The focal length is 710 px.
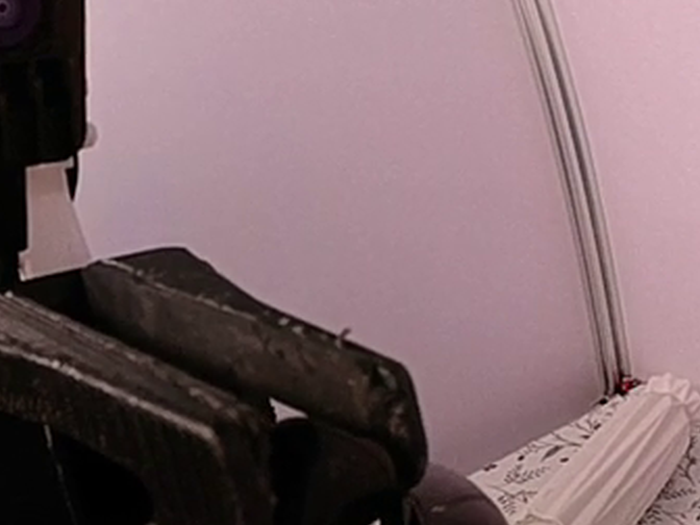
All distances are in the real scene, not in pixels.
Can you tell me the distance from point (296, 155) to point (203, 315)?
606mm

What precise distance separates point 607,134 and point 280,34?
0.361m

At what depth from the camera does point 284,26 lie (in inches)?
26.69

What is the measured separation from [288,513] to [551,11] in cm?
77.4

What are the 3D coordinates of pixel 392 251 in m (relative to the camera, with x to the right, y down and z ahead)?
(0.045, -0.012, 0.744)

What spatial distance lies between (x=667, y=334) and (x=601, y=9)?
360 millimetres

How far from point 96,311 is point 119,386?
58 millimetres

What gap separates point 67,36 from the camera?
0.130 m

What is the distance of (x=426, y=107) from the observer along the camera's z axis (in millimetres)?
739

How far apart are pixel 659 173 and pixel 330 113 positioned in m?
0.341

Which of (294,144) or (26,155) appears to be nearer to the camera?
(26,155)

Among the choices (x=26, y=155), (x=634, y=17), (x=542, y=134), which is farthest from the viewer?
(x=542, y=134)

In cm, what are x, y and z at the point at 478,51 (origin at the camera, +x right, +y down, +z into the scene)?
(14.1, -23.3, 75.2)

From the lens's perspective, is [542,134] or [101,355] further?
[542,134]

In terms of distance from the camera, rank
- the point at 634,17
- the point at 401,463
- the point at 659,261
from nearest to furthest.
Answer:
the point at 401,463 < the point at 634,17 < the point at 659,261

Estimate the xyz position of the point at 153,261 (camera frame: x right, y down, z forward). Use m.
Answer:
(-0.037, -0.001, 0.132)

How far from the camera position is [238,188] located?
682mm

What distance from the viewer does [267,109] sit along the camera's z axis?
0.683 meters

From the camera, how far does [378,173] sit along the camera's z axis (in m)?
0.729

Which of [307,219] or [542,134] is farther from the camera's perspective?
[542,134]

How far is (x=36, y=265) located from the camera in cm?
14.0

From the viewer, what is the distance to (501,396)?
813 millimetres

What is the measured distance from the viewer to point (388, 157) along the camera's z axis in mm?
731
